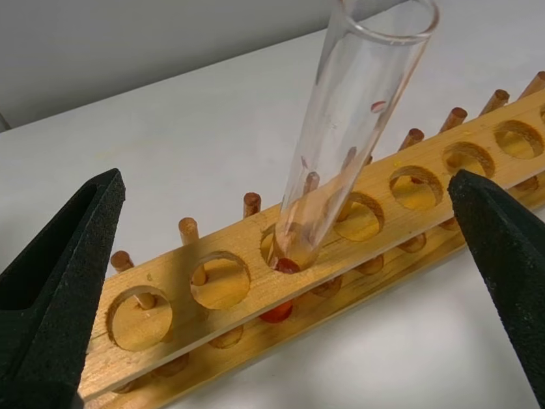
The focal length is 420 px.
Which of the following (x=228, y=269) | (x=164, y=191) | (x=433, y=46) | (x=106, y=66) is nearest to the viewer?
(x=228, y=269)

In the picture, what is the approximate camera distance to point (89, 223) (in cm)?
9.5

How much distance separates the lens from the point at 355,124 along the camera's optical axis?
0.090m

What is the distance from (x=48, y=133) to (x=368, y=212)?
0.777 feet

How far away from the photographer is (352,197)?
173 millimetres

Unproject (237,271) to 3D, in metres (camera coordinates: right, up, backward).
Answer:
(-0.013, -0.025, -0.159)

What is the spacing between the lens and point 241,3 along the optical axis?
0.311 meters

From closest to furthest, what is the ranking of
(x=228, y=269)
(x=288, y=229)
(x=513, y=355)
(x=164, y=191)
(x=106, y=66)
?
1. (x=288, y=229)
2. (x=228, y=269)
3. (x=513, y=355)
4. (x=164, y=191)
5. (x=106, y=66)

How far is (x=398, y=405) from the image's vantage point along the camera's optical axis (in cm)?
21.3

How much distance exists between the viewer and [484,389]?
0.720 ft

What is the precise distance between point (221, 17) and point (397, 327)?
24.7cm

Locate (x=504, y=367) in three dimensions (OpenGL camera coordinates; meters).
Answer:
(0.121, -0.085, -0.226)

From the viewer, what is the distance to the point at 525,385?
0.727 ft

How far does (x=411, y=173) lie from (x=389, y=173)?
0.043 feet

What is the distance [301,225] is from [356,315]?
0.407 ft

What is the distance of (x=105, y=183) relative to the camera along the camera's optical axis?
0.356ft

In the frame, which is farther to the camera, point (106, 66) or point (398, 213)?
point (106, 66)

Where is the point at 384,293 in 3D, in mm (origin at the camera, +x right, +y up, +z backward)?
(63, -50, -243)

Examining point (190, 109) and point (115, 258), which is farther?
point (190, 109)

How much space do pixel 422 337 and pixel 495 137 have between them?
0.110 meters

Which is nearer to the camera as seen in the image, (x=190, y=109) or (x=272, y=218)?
(x=272, y=218)

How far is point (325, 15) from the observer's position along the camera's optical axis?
0.362 meters

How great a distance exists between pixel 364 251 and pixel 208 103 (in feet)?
0.645
